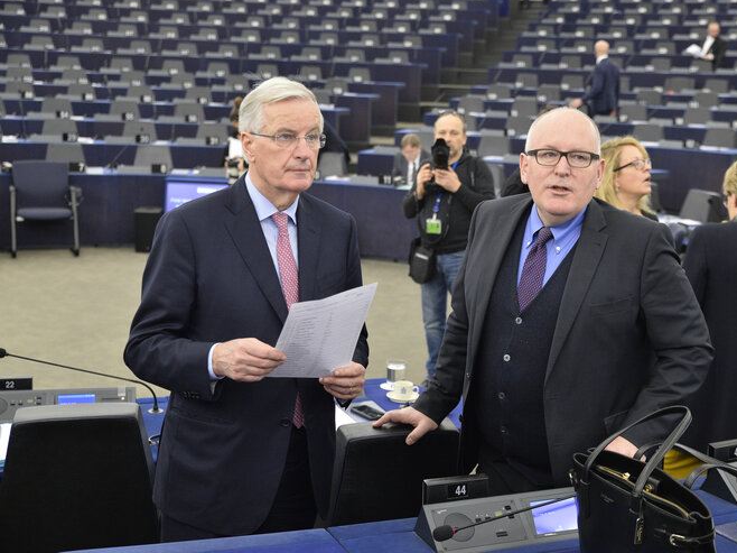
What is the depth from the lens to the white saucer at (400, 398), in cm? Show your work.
Edges: (386, 396), (418, 396)
Real size across the line of sight ~ 11.5 cm
Size in the image = 418 - 386 = 32 px
Focal length ~ 870 px
Depth = focal length * real size / size in the image = 870 * 11.5 / 32 = 312.7 cm
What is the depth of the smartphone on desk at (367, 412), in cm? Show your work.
Edges: (351, 404), (380, 418)
Real size across the line of sight ~ 10.6 cm
Size in the image = sqrt((380 - 351)**2 + (418 - 404)**2) = 32 px
Depth = focal length * real size / size in the image = 870 * 10.6 / 32 = 288.2 cm
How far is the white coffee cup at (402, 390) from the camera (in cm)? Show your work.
Edges: (386, 394), (418, 394)
Real size across the line of sight ~ 11.6 cm
Size in the image = 418 - 386 = 32 px
Depth = focal length * real size / size in the image = 870 * 11.6 / 32 = 315.4 cm
